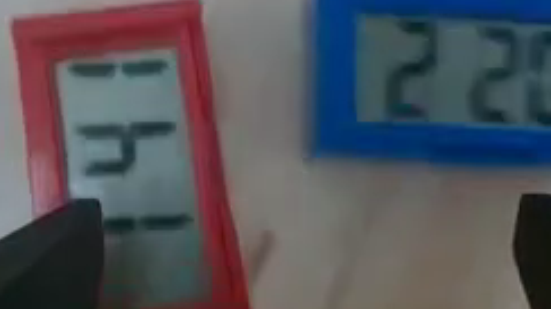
Which side edge of the image, left or right, would the blue clock reach first if pushed sideways along the shortest route out?
Answer: right
If the wrist camera were aimed at the blue clock, which way should it pan to aim at the pale display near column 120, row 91, right or left?
Answer: left
Should a rope on the pale display be pulled leftwards to centre it in the frame?
Answer: no
